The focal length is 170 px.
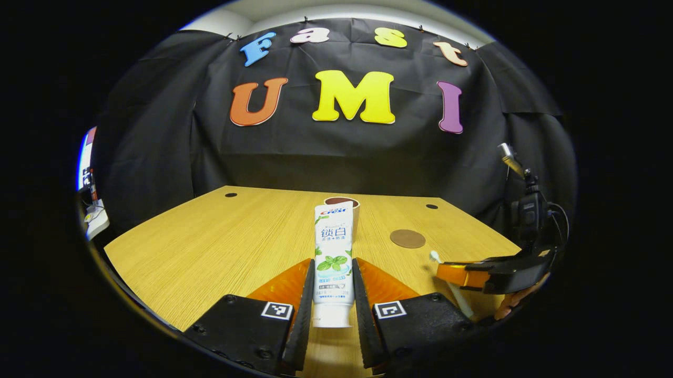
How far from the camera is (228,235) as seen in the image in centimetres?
32.6

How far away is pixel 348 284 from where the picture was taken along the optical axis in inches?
4.14

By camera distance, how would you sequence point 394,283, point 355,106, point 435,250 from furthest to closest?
point 355,106 → point 435,250 → point 394,283

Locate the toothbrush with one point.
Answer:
(462, 304)

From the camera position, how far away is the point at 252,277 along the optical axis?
0.220 metres

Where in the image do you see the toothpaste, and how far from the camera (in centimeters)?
(332,263), 11.8 centimeters

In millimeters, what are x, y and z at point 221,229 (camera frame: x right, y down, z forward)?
(-286, 102, 345)

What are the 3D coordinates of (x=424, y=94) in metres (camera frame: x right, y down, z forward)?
(0.410, -0.515, 0.555)

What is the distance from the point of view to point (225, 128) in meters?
0.624

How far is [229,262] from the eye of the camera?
0.241 m

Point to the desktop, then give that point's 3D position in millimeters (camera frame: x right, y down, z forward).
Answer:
[211,247], at (-264, 130, 270)

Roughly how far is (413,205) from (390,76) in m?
0.651

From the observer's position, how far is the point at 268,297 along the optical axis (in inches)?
3.07

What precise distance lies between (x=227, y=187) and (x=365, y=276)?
0.800m

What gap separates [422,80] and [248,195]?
98.3cm

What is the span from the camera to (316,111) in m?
0.615

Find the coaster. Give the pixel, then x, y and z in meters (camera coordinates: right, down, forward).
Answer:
[408, 238], at (0.178, 0.122, 0.365)

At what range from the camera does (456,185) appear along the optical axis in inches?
25.13

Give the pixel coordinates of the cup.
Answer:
(344, 202)

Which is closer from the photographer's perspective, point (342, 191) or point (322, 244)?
point (322, 244)

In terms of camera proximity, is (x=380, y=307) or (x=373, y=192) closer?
(x=380, y=307)

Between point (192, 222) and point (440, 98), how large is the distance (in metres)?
1.103
